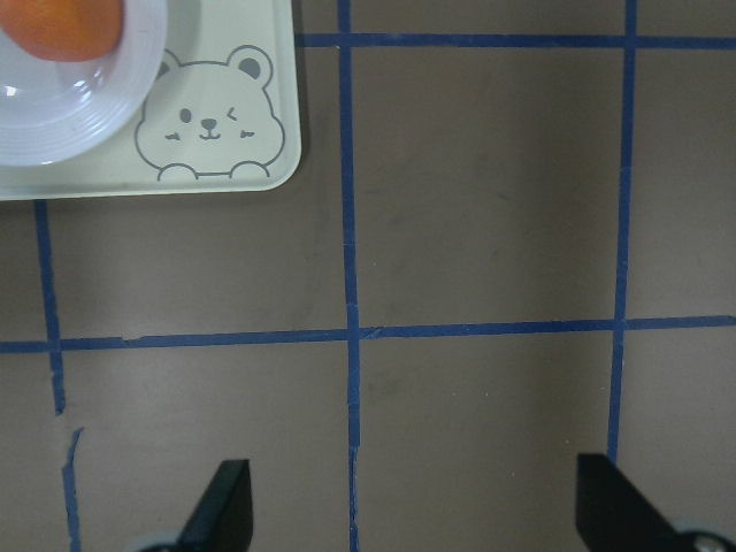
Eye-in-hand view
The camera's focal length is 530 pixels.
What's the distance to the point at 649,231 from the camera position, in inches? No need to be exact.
18

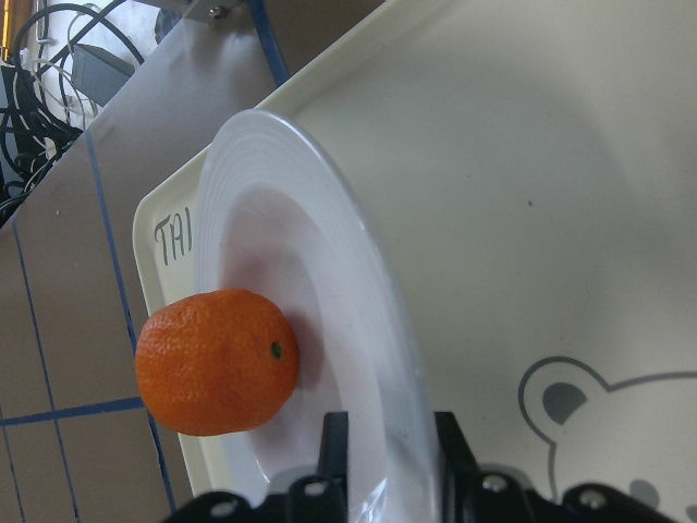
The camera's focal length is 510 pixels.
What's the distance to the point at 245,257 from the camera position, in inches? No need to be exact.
10

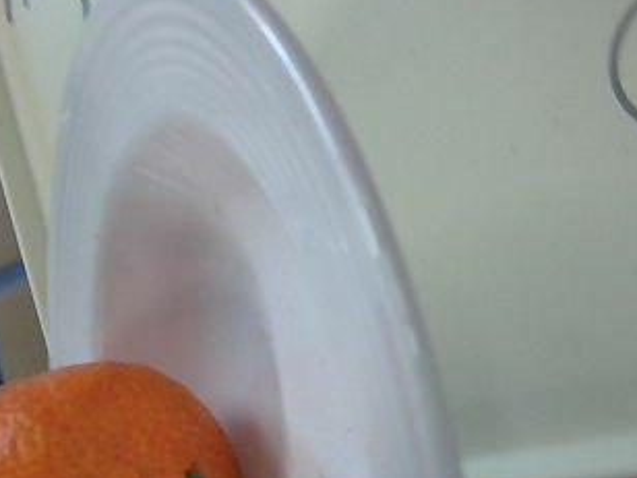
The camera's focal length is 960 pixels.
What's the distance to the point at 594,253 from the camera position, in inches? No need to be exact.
10

